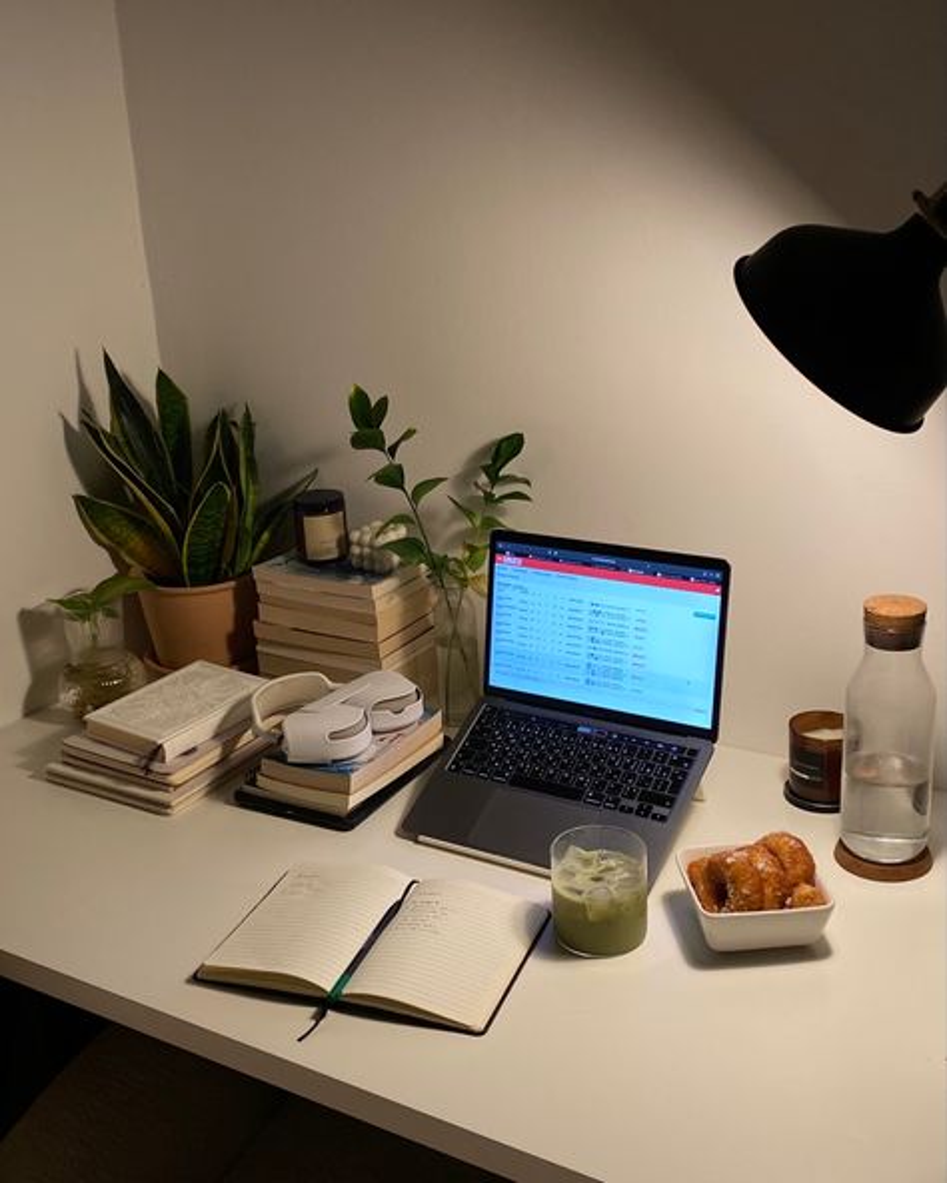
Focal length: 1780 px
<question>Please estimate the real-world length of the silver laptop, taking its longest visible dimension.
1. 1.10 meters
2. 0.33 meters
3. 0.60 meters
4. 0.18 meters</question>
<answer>2.</answer>
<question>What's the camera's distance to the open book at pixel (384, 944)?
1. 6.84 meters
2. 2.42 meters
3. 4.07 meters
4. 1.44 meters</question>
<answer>4.</answer>
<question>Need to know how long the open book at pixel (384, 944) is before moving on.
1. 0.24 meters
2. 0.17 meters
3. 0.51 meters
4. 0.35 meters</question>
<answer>1.</answer>
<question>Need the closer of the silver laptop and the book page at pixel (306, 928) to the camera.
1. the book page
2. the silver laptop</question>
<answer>1.</answer>
